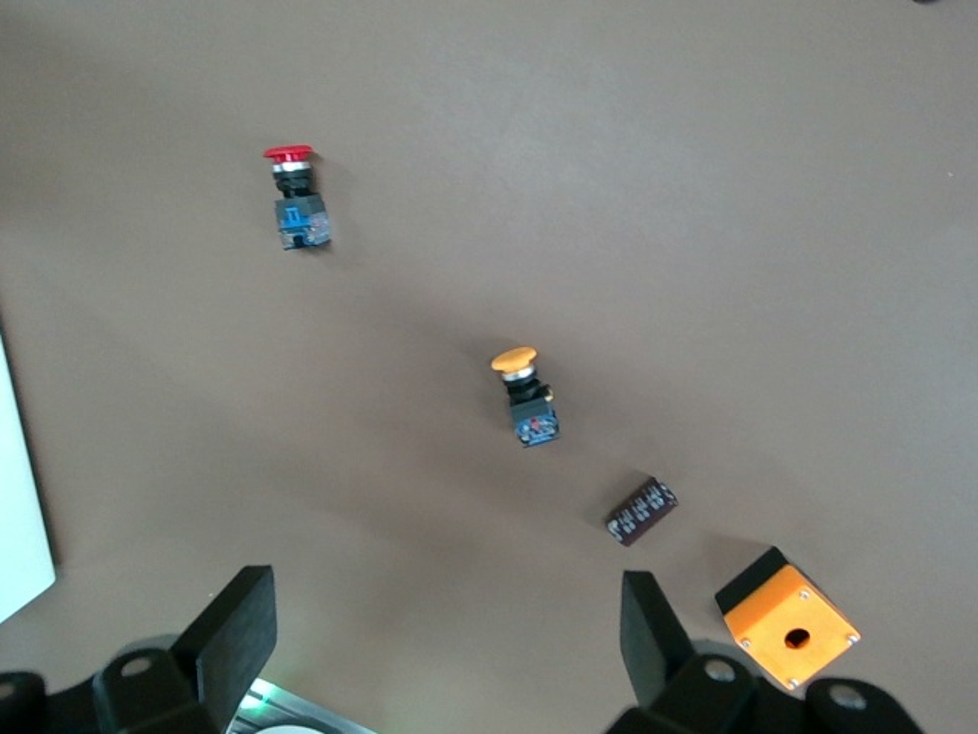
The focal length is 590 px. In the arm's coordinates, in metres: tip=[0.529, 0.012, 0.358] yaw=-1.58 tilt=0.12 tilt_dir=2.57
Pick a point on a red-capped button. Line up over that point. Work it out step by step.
Red-capped button: pixel (286, 153)
Where the gripper would land: (502, 348)
Gap right in the image ≈ -0.163 m
Gap up in the image ≈ 0.161 m
Image right, in the arm's axes = (cos(yaw), sin(yaw)) = (cos(-1.58), sin(-1.58)) = (-0.009, -1.000)
Image up, in the arm's axes = (-sin(yaw), cos(yaw)) = (1.000, -0.009)
Move = gap right × image right + gap up × image up = -0.163 × (-0.009, -1.000) + 0.161 × (1.000, -0.009) = (0.162, 0.162) m
Goal = tip + move = (0.529, 0.012) + (0.162, 0.162) = (0.691, 0.174) m
Length of the move = √(0.162² + 0.162²) = 0.229 m
Lined up to begin with (within 0.02 m)? 0.229 ≥ 0.02, so no
